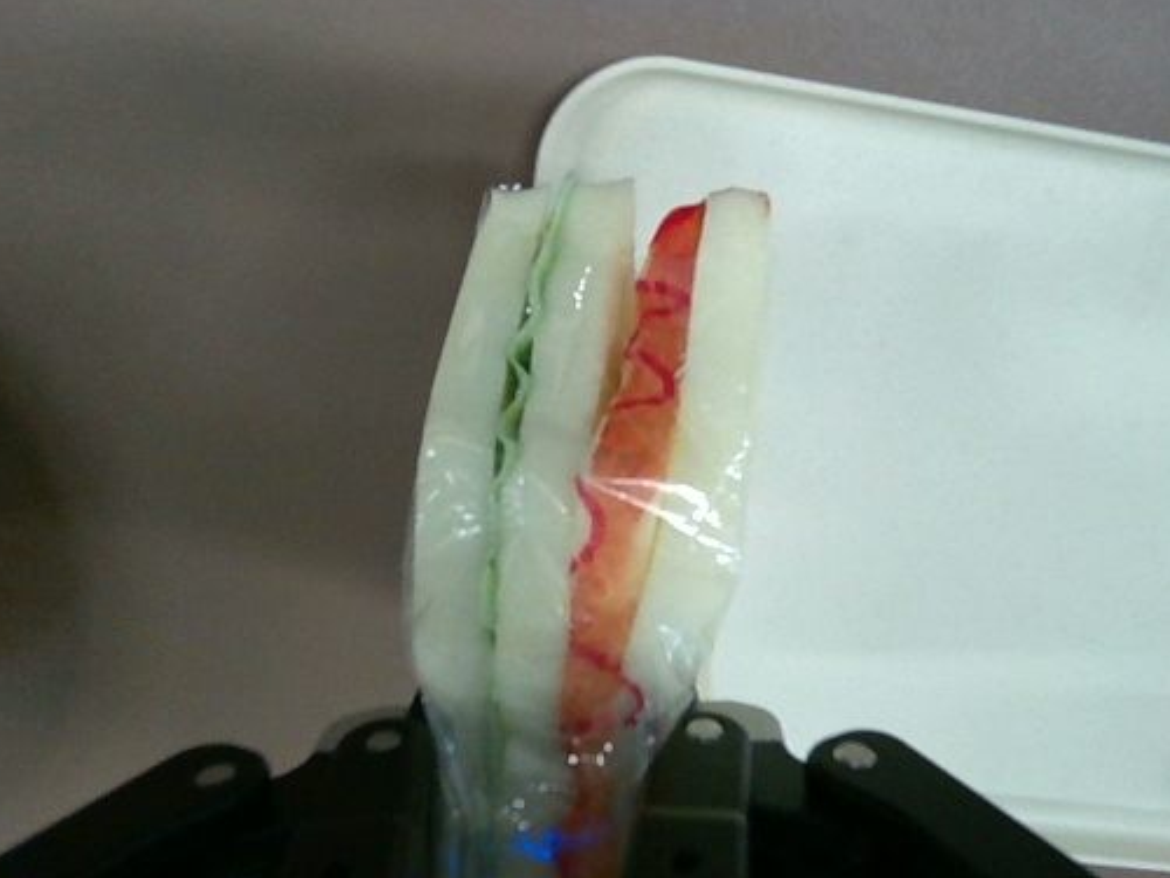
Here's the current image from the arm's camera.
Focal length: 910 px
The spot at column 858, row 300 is 0.0 centimeters above the work surface.
